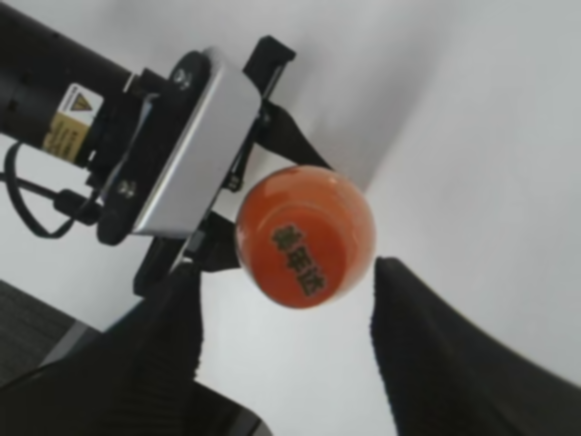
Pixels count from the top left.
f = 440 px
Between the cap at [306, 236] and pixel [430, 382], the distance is 0.054 metres.
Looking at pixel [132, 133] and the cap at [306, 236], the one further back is pixel [132, 133].
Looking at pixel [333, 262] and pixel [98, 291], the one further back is pixel [98, 291].
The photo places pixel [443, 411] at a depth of 0.073 metres.
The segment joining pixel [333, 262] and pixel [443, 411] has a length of 0.057 metres.
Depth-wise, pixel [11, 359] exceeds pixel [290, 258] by 1.093 metres.
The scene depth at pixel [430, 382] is 0.079 metres.
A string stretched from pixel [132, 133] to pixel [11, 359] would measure 1.303 metres.
